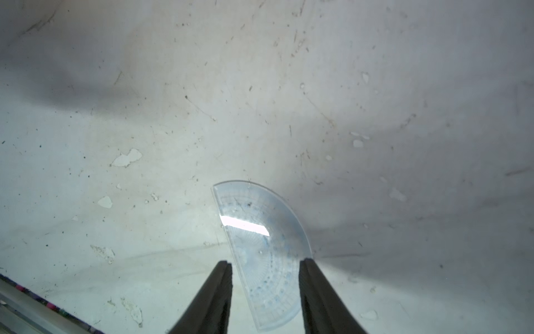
Query: The flat-lying protractor at (x=259, y=251) closer than 7.9 centimetres to the fingertips?
Result: Yes
